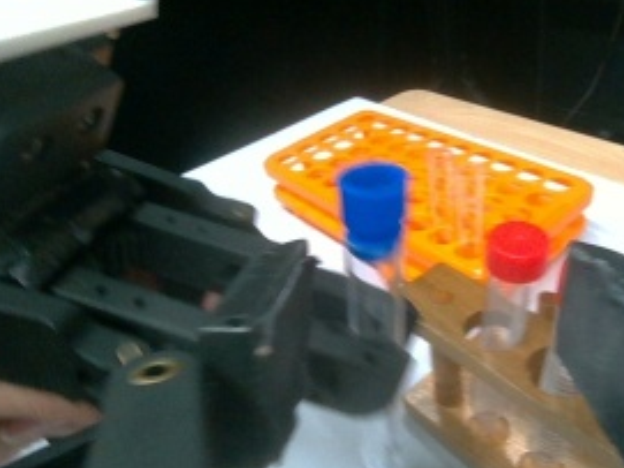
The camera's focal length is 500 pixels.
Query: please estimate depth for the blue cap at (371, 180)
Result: Depth: 4.4 in.
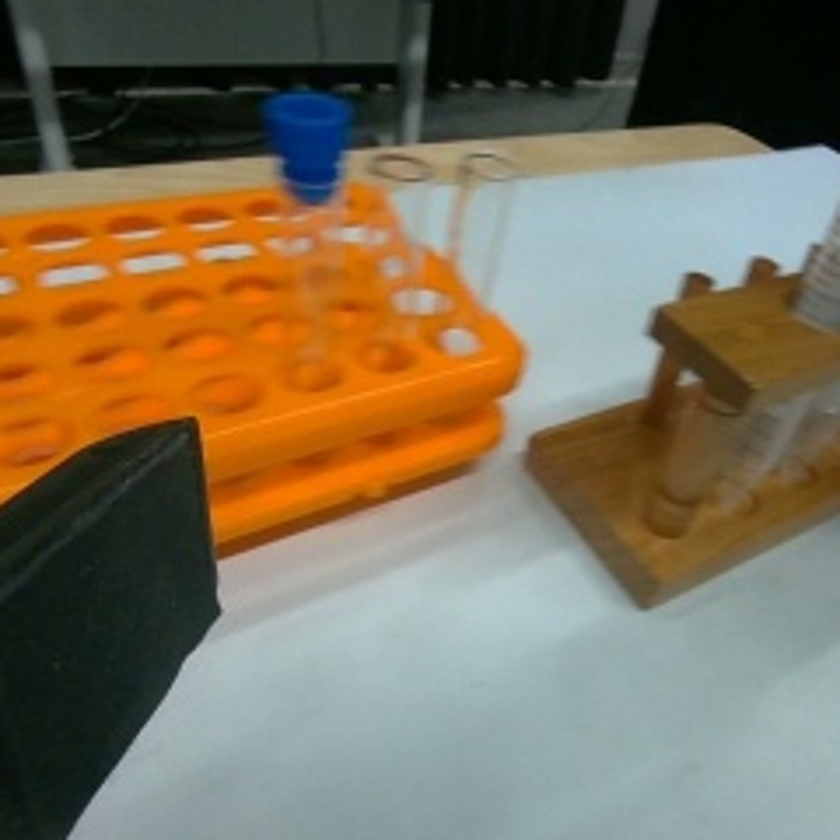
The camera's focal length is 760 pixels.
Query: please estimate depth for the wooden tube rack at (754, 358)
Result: Depth: 7.0 in.
